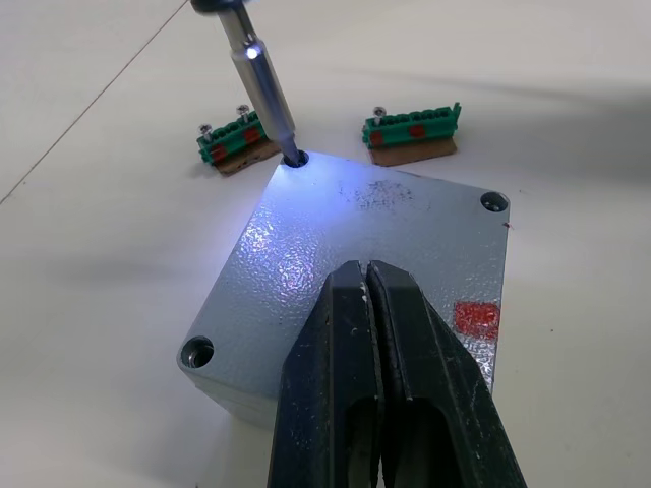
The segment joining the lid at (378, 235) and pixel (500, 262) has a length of 1.3 in.
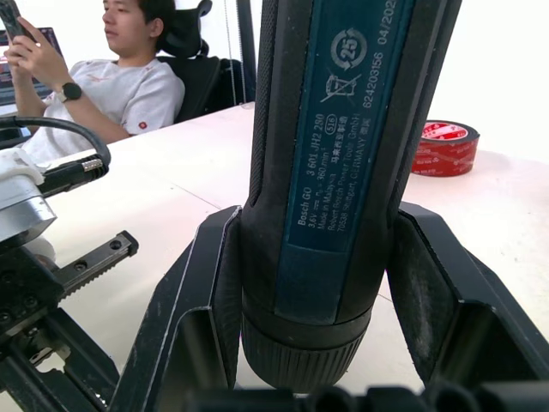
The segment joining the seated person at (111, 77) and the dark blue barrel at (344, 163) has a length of 45.3 in.
